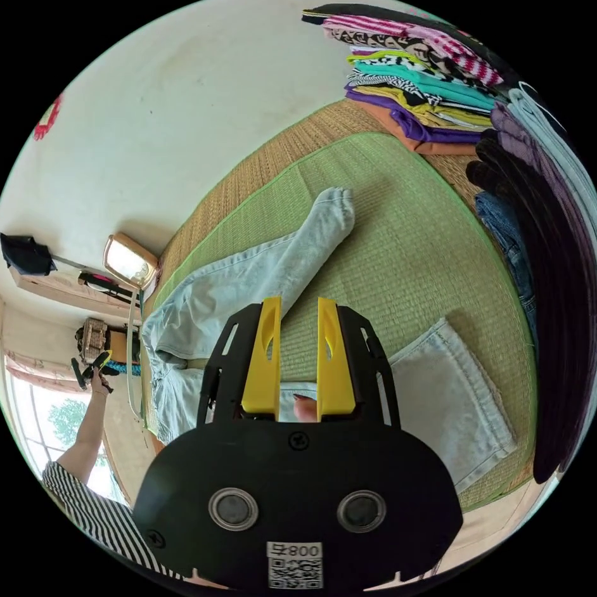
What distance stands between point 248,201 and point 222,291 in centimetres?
19.6

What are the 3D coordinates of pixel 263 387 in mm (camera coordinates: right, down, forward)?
(-14, 35, 64)

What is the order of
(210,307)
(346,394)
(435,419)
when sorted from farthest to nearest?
1. (210,307)
2. (435,419)
3. (346,394)

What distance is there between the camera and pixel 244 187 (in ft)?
1.198

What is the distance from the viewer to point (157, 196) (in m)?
0.426

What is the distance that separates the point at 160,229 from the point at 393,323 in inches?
31.98

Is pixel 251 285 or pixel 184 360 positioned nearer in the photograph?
pixel 251 285

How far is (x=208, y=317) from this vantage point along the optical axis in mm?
317

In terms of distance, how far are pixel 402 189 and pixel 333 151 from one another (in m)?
0.158

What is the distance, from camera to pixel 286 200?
0.274 meters

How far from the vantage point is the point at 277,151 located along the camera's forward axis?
33.7cm

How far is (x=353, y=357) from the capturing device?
0.075m

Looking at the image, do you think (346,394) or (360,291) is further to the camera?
(360,291)

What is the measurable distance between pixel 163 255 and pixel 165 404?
1.952ft

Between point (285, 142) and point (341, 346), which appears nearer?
point (341, 346)

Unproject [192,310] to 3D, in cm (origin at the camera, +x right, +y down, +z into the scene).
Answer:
(-23.3, 2.6, 35.2)

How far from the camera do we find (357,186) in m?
0.205

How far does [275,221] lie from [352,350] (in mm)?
259

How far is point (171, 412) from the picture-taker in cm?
35.2

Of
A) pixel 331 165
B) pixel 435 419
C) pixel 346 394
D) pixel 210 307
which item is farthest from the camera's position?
pixel 210 307

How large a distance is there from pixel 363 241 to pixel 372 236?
0.013m

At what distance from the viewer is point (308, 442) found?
43 millimetres

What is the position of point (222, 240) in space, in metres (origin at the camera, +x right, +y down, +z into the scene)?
(-0.169, -0.128, 0.361)
